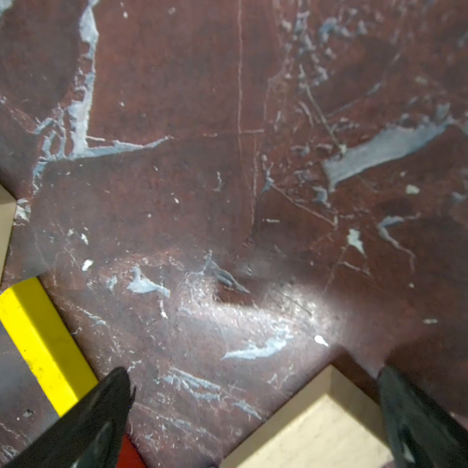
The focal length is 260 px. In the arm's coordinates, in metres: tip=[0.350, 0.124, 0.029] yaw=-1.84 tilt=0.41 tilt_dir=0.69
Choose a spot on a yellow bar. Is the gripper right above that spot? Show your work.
Yellow bar: pixel (23, 307)
Going straight down, the gripper lands at: (269, 347)
Gap right in the image ≈ -0.141 m
Gap up in the image ≈ -0.005 m (measured in the arm's xy plane; from this camera angle, the point appears above the landing spot)
Image right, in the arm's axes = (cos(yaw), sin(yaw)) = (cos(-1.84), sin(-1.84)) = (-0.266, -0.964)
Image up, in the arm's axes = (-sin(yaw), cos(yaw)) = (0.964, -0.266)
Move = gap right × image right + gap up × image up = -0.141 × (-0.266, -0.964) + (-0.005) × (0.964, -0.266) = (0.033, 0.137) m
Target = tip + move = (0.350, 0.124) + (0.033, 0.137) = (0.383, 0.261) m
Distance to move = √(0.033² + 0.137²) = 0.141 m
Lined up (within 0.02 m)? 0.141 ≥ 0.02, so no
